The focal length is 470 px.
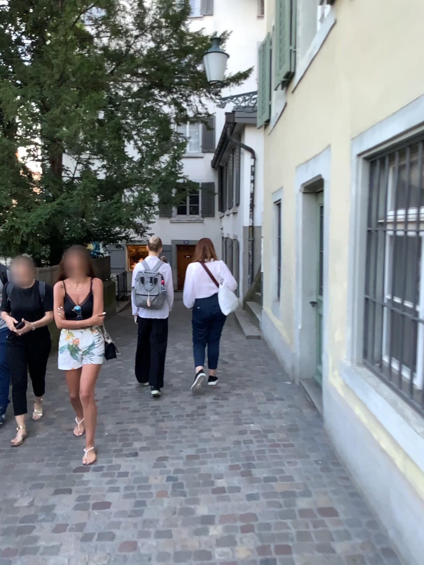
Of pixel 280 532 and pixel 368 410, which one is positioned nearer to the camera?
pixel 280 532

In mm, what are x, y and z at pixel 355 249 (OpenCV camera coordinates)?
(959, -179, 3105)

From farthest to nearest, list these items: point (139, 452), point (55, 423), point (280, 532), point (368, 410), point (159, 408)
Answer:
point (159, 408) → point (55, 423) → point (139, 452) → point (368, 410) → point (280, 532)

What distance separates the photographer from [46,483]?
10.2 ft

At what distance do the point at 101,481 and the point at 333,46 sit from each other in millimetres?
3456

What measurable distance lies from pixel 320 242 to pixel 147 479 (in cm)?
278

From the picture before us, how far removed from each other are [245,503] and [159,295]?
2559 mm

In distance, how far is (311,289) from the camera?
4941mm

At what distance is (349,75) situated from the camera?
120 inches

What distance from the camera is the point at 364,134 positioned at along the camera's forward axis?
276 centimetres

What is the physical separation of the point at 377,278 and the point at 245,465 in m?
1.57

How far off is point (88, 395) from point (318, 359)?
2507mm

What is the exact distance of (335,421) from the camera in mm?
3434

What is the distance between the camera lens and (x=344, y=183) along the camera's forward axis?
10.2ft

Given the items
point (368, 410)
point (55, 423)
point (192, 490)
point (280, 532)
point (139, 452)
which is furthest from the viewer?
point (55, 423)

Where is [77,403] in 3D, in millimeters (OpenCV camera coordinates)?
(-1016, 969, 3551)

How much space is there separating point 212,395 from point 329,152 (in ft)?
8.89

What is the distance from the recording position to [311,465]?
10.5 feet

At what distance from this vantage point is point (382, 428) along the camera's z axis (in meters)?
2.50

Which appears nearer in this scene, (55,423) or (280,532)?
(280,532)

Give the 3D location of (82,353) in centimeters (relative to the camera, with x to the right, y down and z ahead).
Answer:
(-98, 58, 354)

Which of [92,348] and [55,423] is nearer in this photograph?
[92,348]

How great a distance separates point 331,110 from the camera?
3479 millimetres
